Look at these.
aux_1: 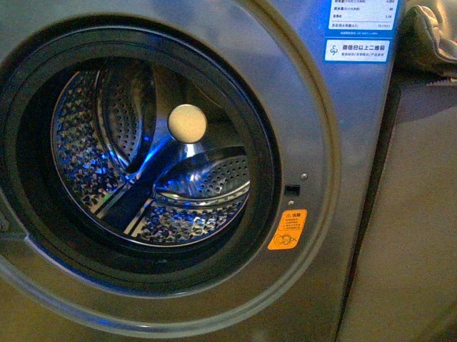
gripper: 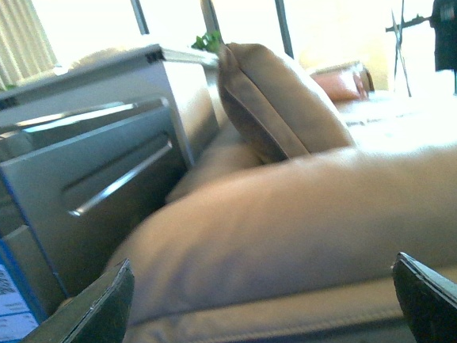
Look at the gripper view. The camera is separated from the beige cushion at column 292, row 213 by 273 mm.
